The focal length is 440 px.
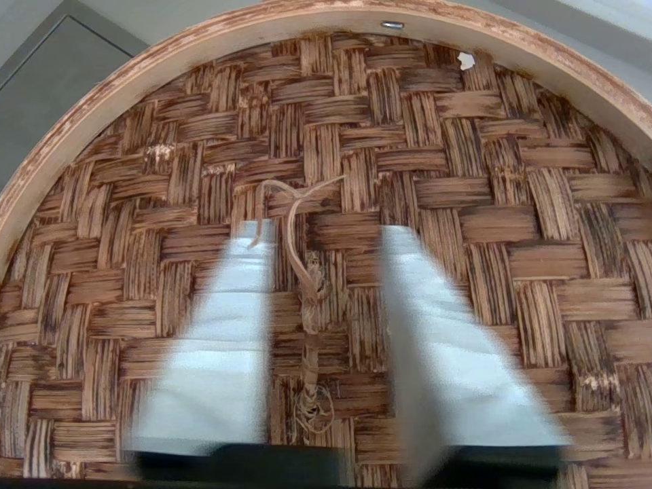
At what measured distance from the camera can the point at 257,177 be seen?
18.4 cm

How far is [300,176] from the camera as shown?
18.4cm

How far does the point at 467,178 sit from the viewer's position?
0.18m

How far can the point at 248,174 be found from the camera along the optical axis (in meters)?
0.18

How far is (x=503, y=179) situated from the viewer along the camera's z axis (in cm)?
17.4

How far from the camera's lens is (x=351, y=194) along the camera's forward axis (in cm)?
18.0

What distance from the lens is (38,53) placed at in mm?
506

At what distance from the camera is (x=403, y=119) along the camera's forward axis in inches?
7.26

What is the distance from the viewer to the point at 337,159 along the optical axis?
0.18 metres
